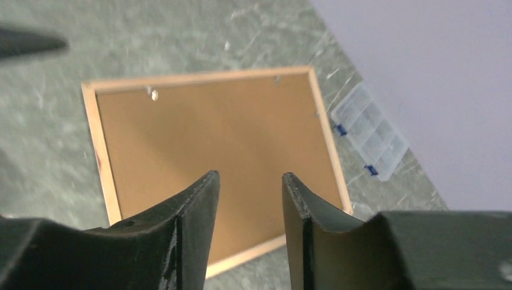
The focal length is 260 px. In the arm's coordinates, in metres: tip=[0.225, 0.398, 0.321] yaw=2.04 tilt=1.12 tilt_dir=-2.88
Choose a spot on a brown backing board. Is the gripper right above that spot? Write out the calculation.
Brown backing board: pixel (237, 123)
Going straight down, the gripper lands at: (184, 190)
Gap right in the picture ≈ 0.088 m
Gap up in the picture ≈ 0.125 m
Picture right, in the arm's axes = (cos(yaw), sin(yaw)) = (cos(2.04), sin(2.04)) = (-0.452, 0.892)
Picture up, in the arm's axes = (-sin(yaw), cos(yaw)) = (-0.892, -0.452)
Move = gap right × picture right + gap up × picture up = 0.088 × (-0.452, 0.892) + 0.125 × (-0.892, -0.452) = (-0.151, 0.022) m
New position = tip + move = (0.225, 0.398) + (-0.151, 0.022) = (0.074, 0.420) m
Length of the move = √((-0.151)² + 0.022²) = 0.153 m
Lined up (within 0.02 m)? 0.153 ≥ 0.02, so no
